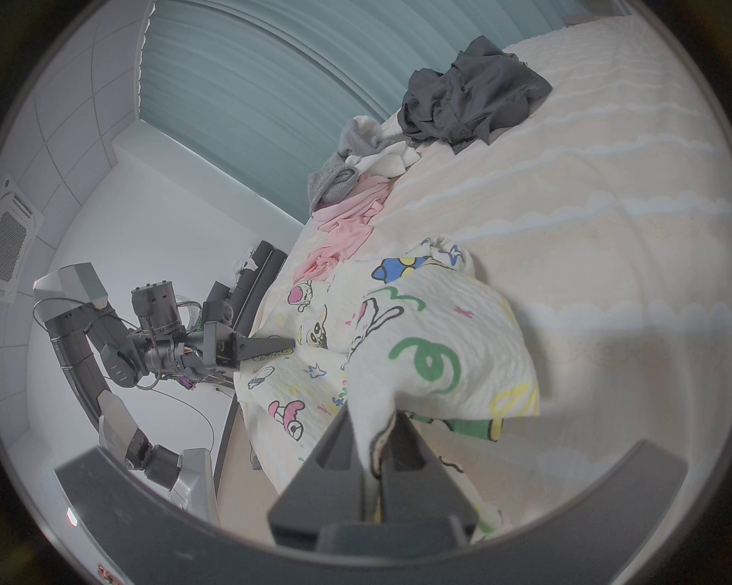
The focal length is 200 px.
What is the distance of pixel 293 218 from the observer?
2213 mm

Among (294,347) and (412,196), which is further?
(412,196)

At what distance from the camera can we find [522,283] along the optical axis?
4.28 inches

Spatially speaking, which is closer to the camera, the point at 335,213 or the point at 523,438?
the point at 523,438

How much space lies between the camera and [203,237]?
165.4 centimetres

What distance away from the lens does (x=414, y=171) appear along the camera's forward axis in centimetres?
31.0

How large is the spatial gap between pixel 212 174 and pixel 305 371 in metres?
2.573

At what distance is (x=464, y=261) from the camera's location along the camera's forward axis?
12.5 centimetres

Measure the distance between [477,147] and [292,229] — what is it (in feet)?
7.527

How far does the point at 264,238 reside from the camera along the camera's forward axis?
2009 mm

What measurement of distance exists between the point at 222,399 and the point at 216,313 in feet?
7.608

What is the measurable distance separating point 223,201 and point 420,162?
2.272 m

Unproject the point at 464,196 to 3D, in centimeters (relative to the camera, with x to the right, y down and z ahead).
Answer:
(10.7, -10.4, 18.7)

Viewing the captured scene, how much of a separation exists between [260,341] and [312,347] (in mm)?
74

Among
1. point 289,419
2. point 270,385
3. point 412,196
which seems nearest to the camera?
point 289,419

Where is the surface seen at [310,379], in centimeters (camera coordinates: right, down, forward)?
(-4.9, 7.8, 16.5)

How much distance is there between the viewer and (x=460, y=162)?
222 millimetres

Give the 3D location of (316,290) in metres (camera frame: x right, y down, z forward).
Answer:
(-0.060, -0.004, 0.237)

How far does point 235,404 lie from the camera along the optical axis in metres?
1.776

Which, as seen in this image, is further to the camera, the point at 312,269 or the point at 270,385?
the point at 312,269

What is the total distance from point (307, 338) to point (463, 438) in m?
0.162

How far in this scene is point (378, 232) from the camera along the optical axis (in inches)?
11.38

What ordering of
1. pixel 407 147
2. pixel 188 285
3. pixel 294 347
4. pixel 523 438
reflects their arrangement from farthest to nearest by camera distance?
pixel 188 285
pixel 407 147
pixel 294 347
pixel 523 438
